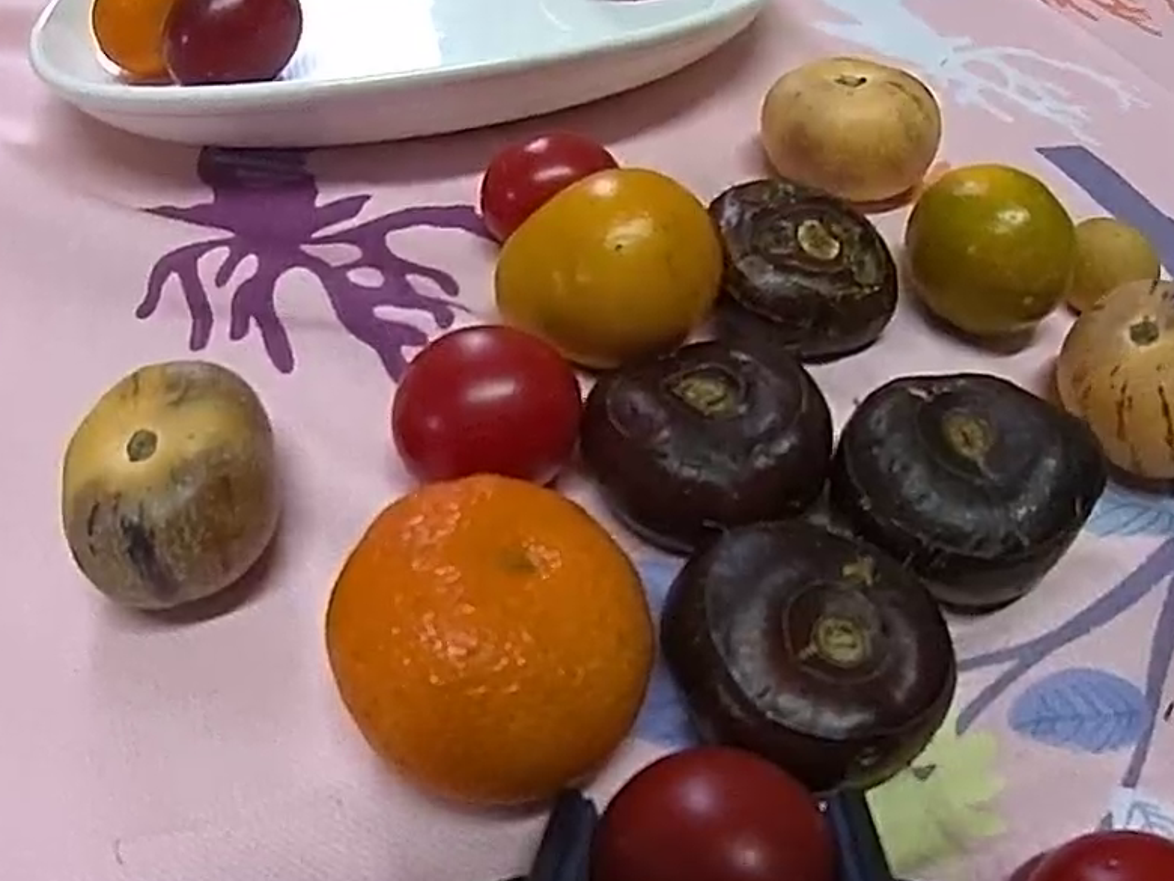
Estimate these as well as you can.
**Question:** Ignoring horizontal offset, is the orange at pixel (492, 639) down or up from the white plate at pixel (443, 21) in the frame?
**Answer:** down

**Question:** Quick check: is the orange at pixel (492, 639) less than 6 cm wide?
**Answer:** Yes.

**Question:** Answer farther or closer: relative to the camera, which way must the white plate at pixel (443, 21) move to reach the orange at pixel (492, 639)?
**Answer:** closer

